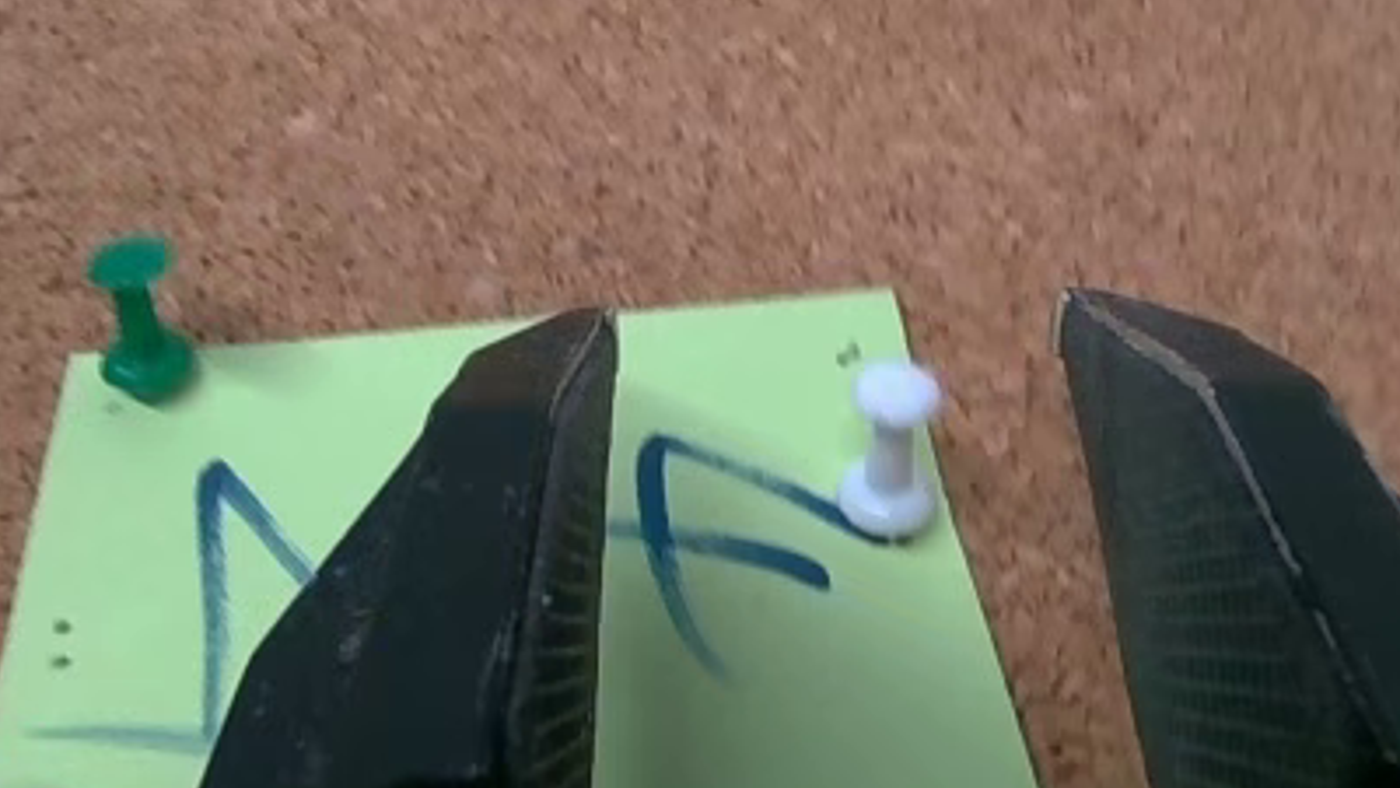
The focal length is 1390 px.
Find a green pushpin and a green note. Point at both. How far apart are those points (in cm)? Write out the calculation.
Green pushpin: pixel (152, 358), depth: about 11.9 cm
Green note: pixel (813, 754), depth: about 10.0 cm
Gap in the image plane: about 6.2 cm
Depth gap = 11.9 - 10.0 = 1.9 cm
Total distance = sqrt(gap in the image plane^2 + depth gap^2) = sqrt(6.2^2 + 1.9^2) = 6.5 cm
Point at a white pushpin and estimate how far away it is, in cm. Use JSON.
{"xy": [883, 492], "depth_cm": 10.9}
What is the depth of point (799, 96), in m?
0.143
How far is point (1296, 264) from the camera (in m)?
0.128
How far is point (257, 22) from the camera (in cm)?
15.2
